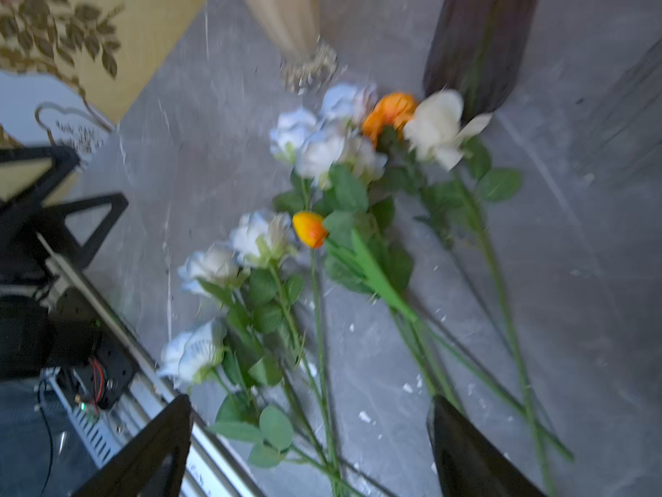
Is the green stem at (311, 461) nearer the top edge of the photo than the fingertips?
No.

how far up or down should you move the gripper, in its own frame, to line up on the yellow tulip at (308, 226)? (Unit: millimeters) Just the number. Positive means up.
-36

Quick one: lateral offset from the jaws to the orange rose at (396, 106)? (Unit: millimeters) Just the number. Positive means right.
103

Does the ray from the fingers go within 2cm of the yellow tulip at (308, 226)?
No.

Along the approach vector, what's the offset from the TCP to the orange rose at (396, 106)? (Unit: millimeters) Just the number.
297

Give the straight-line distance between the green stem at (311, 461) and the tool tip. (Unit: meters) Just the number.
0.257

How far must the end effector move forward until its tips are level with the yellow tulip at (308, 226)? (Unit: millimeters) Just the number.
244

